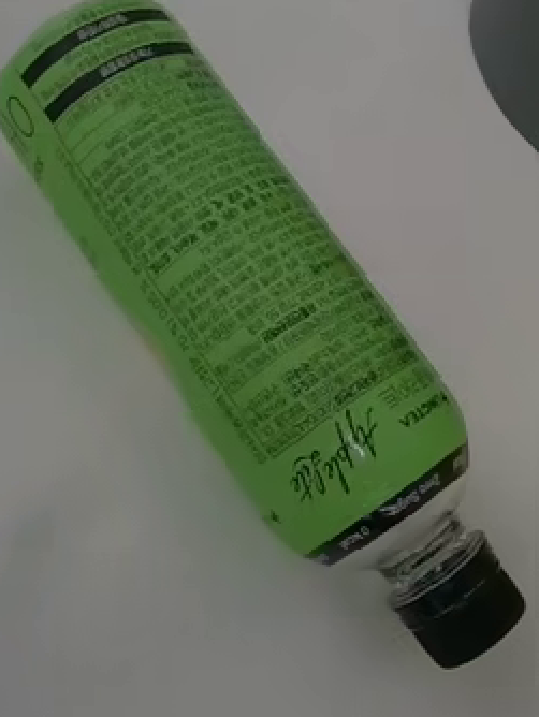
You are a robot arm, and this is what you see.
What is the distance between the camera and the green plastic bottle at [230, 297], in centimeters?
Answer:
21.3
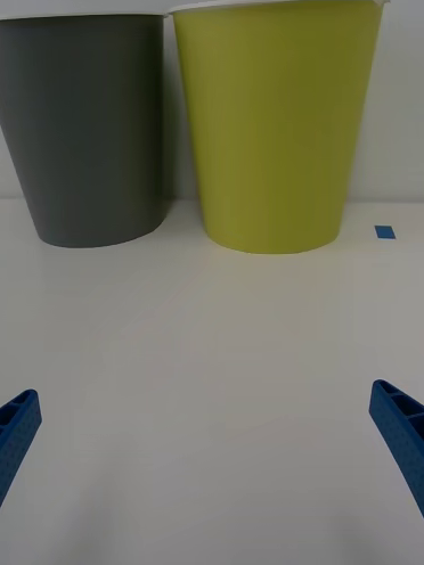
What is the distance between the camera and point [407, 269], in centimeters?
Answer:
42.5
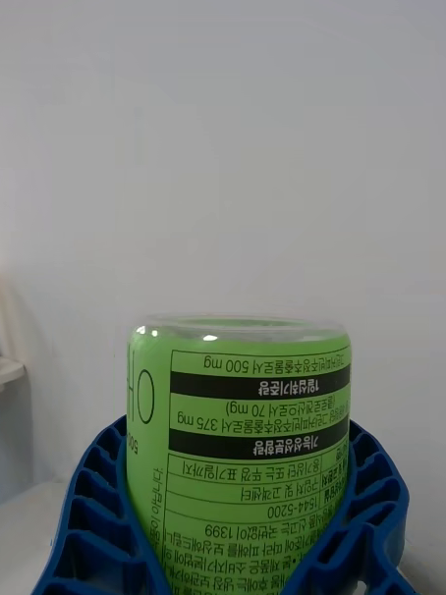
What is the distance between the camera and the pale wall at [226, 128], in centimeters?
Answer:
37.7
